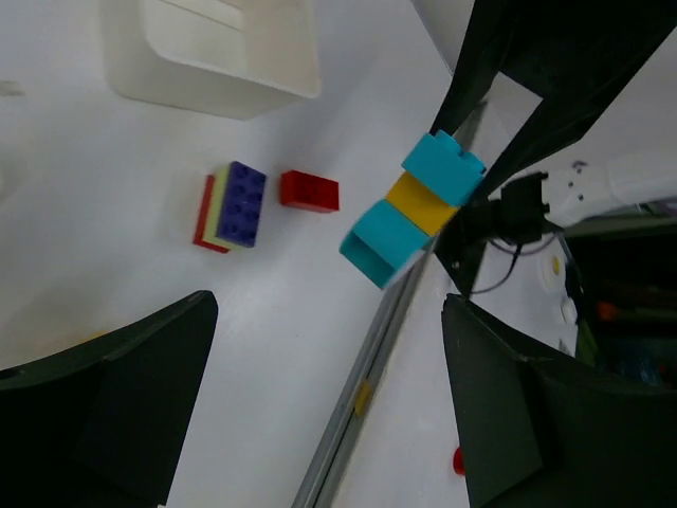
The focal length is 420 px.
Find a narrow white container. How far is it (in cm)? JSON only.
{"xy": [238, 58], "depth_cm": 39.7}
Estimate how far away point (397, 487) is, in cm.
48.9
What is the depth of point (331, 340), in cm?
44.5
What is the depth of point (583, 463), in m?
0.06
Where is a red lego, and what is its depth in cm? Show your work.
Pixel: (304, 191)
Edge pixels: (306, 210), (313, 175)
Size in the image = sqrt((313 - 306)^2 + (210 - 175)^2) = 36 px
True size ≈ 3.6 cm
Distance = focal length * true size / size in the image = 420 * 3.6 / 36 = 42.0 cm
